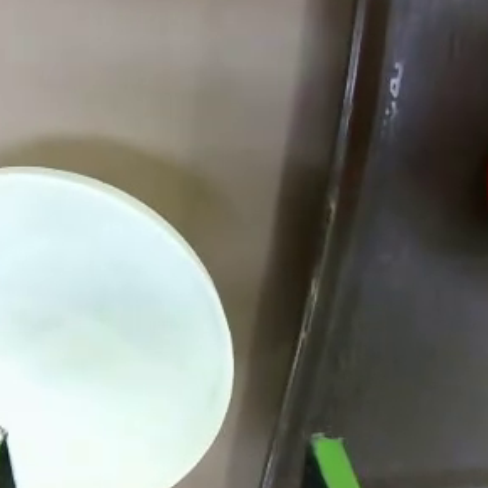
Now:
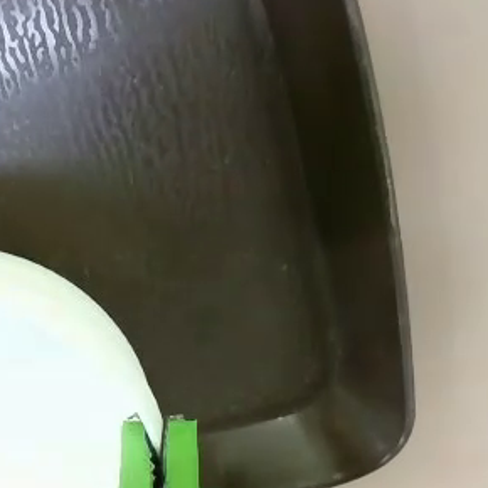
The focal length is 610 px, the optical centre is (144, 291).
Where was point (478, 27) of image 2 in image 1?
out of view
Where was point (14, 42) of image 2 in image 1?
out of view
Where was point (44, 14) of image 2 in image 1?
out of view
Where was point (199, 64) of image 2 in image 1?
out of view
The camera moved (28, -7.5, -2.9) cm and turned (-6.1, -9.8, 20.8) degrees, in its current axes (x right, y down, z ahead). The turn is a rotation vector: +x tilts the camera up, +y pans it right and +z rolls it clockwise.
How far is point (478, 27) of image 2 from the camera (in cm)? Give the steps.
Match in image 1: out of view, so can't triangulate
Depth by eye ≈ 14.8 cm
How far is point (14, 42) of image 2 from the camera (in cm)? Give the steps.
Match in image 1: out of view, so can't triangulate
Depth by eye ≈ 15.4 cm
